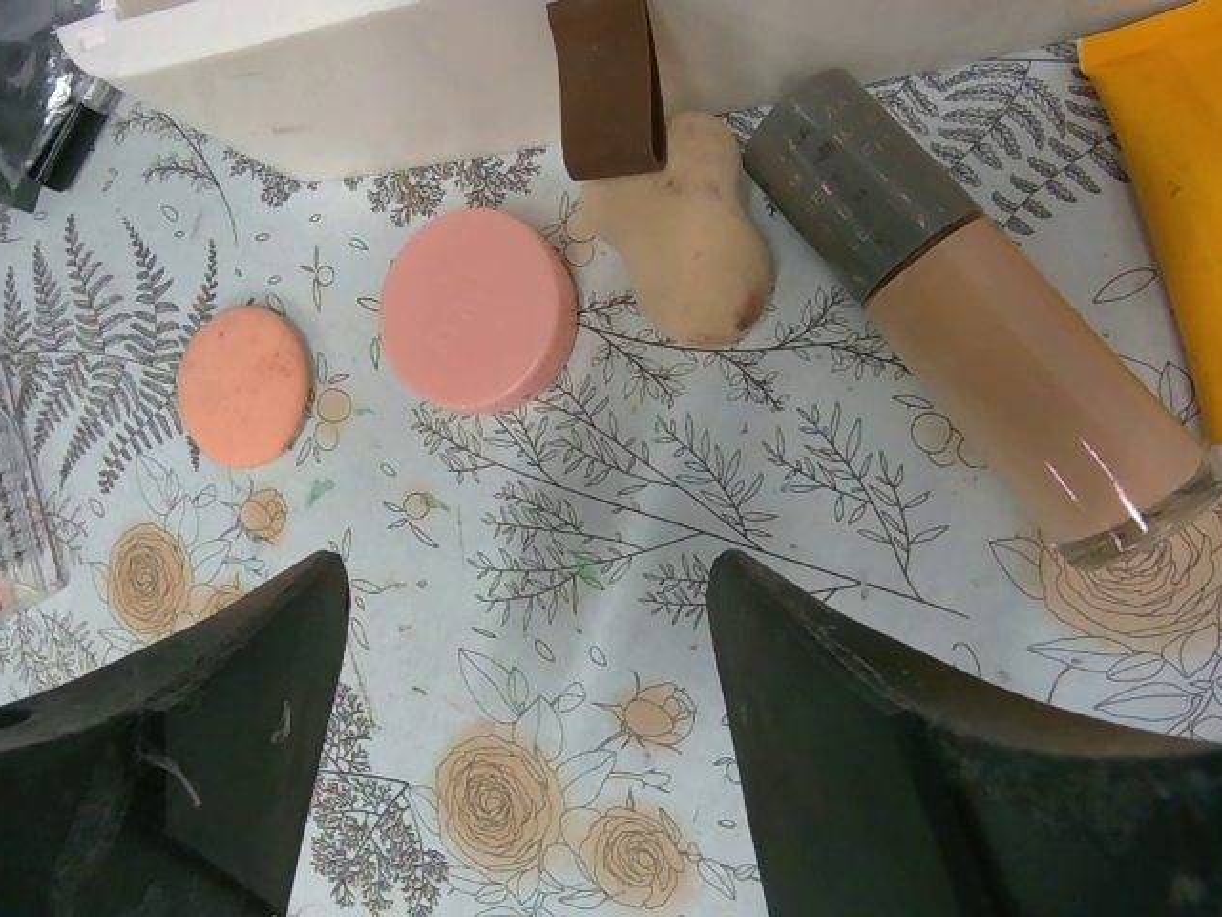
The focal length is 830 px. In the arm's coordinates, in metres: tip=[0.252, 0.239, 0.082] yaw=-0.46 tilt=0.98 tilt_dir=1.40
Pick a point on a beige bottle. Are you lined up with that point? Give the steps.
Beige bottle: at (1098, 459)
Spot straight below the gripper: (645, 549)
Error right in the image: about 0.098 m
Error up in the image: about 0.021 m
Image right, in the arm's axes = (cos(yaw), sin(yaw)) = (cos(-0.46), sin(-0.46)) = (0.896, -0.444)
Image up, in the arm's axes = (-sin(yaw), cos(yaw)) = (0.444, 0.896)
Move = error right * image right + error up * image up = 0.098 * (0.896, -0.444) + 0.021 * (0.444, 0.896) = (0.097, -0.025) m
Goal = tip + move = (0.252, 0.239) + (0.097, -0.025) = (0.349, 0.214) m
Distance to move = sqrt(0.097^2 + (-0.025)^2) = 0.100 m
Lined up (within 0.02 m)? 0.100 >= 0.02, so no
